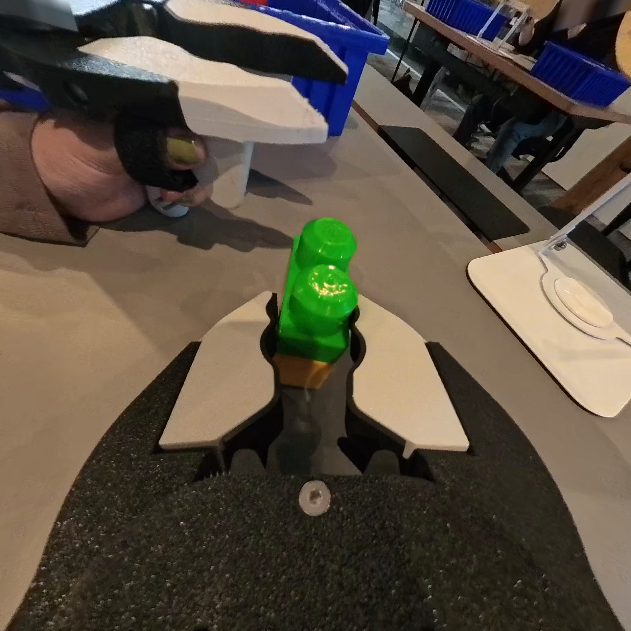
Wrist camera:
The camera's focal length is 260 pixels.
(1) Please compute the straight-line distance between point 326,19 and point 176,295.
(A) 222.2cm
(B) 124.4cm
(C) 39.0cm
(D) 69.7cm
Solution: (C)
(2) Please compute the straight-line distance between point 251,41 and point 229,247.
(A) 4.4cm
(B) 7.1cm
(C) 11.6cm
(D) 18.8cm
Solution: (C)
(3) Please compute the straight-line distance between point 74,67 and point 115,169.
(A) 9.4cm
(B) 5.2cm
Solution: (B)
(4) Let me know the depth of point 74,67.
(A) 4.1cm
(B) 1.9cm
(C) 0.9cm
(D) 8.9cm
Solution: (D)
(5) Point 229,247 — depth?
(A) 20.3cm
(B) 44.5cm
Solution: (A)
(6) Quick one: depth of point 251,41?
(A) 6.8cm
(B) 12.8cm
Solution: (B)
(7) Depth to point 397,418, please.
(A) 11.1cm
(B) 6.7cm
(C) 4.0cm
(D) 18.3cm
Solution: (B)
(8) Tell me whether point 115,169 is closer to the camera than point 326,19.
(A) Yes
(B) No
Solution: (A)
